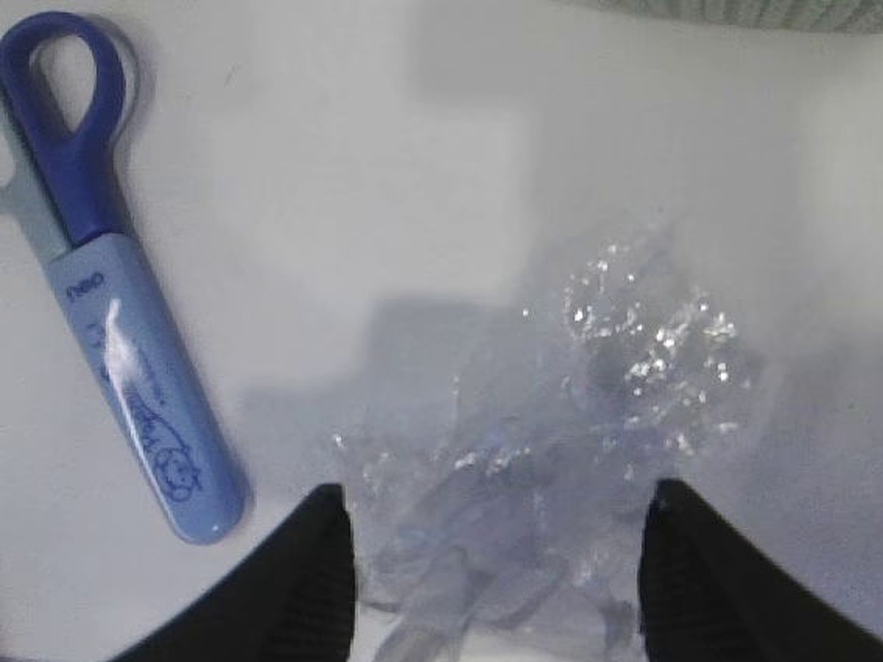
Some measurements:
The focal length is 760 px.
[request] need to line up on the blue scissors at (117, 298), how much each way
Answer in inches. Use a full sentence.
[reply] In the wrist camera view, aligning the jaws with the blue scissors at (117, 298) takes a move of 3.1 inches left and 0.6 inches up.
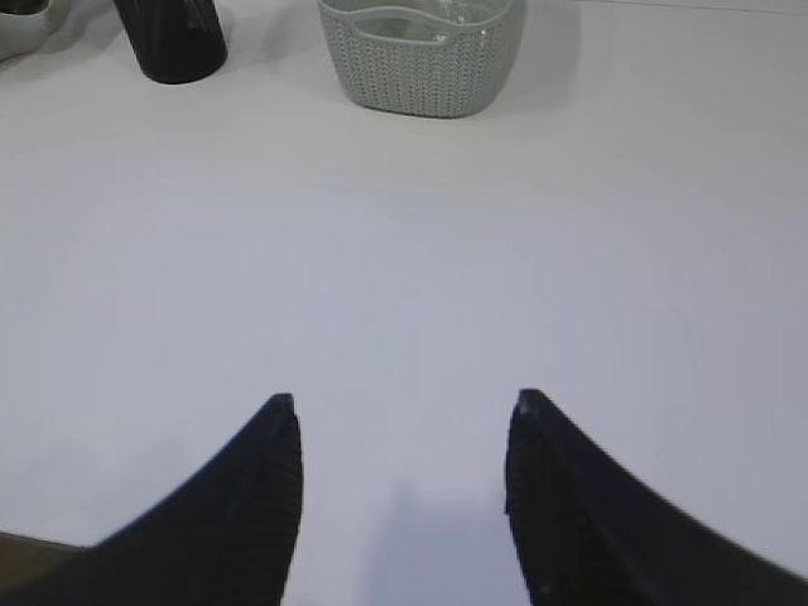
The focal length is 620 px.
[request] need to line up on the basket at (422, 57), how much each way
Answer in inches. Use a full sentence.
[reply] In the wrist camera view, aligning the jaws with the basket at (422, 57) takes a move of 0.9 inches right and 1.3 inches up.
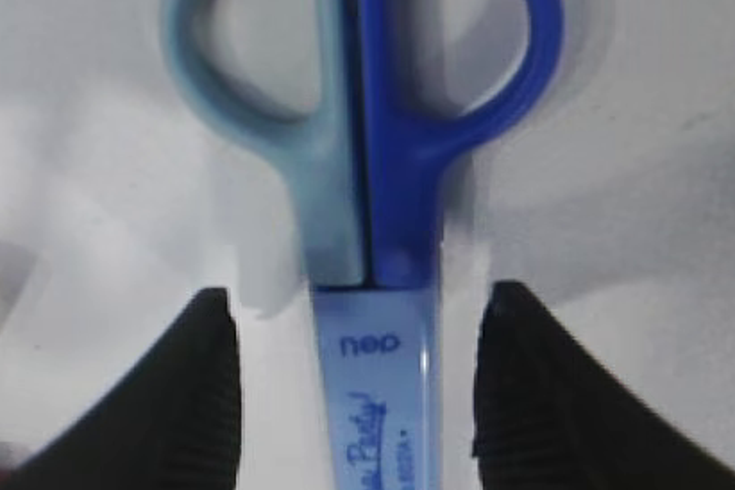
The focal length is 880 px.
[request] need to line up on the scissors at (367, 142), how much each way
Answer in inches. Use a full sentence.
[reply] In the wrist camera view, aligning the jaws with the scissors at (367, 142) takes a move of 0.1 inches right and 0.9 inches up.
